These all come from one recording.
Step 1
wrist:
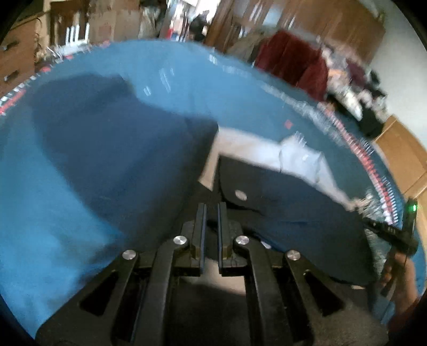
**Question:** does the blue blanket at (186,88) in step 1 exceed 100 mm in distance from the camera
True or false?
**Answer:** True

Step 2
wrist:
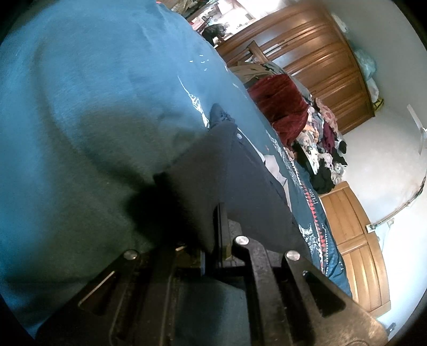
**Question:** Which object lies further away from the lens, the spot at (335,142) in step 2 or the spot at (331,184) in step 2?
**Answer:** spot at (335,142) in step 2

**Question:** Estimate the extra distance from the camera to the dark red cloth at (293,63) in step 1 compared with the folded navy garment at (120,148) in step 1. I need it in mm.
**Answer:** 780

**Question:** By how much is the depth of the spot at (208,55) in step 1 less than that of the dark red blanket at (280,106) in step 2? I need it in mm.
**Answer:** 694

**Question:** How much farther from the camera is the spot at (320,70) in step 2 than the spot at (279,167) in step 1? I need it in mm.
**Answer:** 1118

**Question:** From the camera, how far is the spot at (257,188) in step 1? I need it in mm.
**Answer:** 220

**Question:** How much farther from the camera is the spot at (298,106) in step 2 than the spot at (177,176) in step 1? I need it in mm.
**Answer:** 1084

